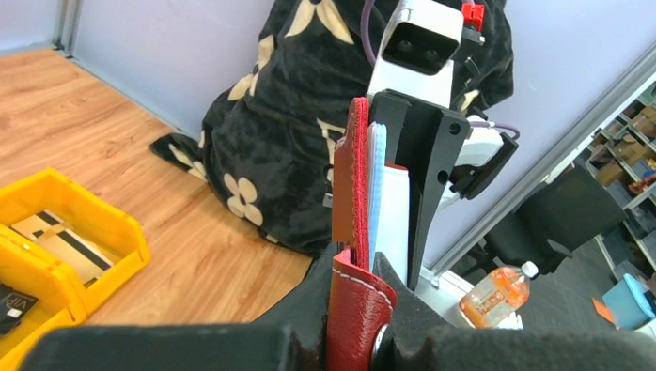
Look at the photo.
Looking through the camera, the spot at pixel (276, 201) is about 747 mm away.
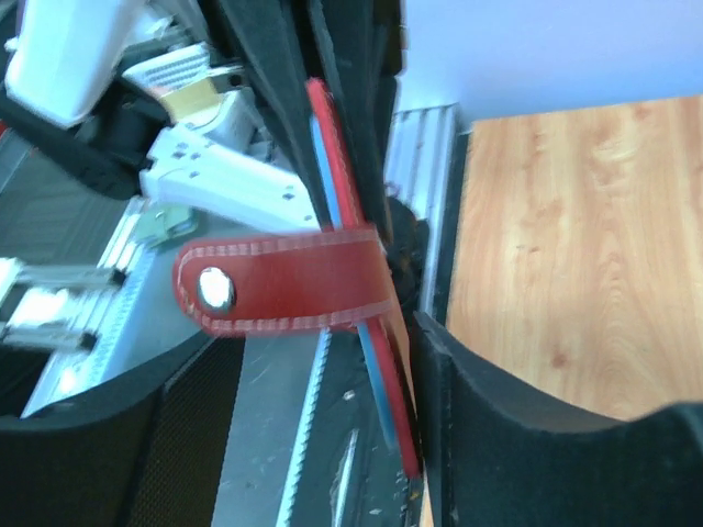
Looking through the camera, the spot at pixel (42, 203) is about 2625 mm away.
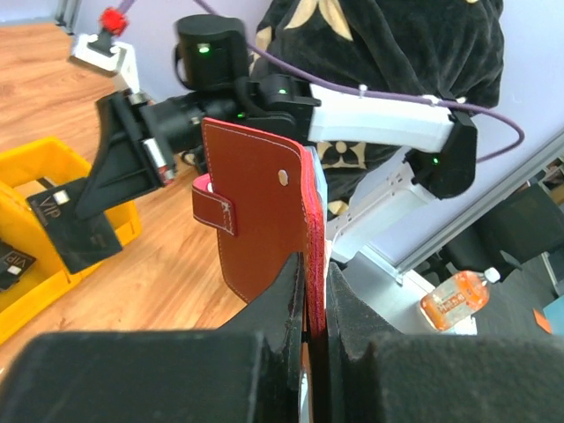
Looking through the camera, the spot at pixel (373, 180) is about 925 mm away.
